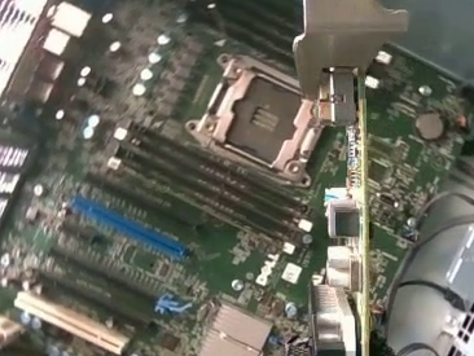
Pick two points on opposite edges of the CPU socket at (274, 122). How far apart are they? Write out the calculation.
Real size: about 8.3 cm
Edge pixels: (212, 96), (316, 140)
Size in pixels = sqrt((316 - 212)^2 + (140 - 96)^2) = 113 px
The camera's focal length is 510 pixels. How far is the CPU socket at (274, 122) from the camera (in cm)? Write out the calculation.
Depth = focal length * real size / size in pixels = 510 * 8.3 / 113 = 37.5 cm
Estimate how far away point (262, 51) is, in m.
0.382
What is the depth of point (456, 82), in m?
0.386
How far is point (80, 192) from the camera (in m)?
0.380
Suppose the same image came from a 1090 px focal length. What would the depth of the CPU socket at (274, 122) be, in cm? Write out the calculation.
Depth = focal length * real size / size in pixels = 1090 * 8.3 / 113 = 80.1 cm
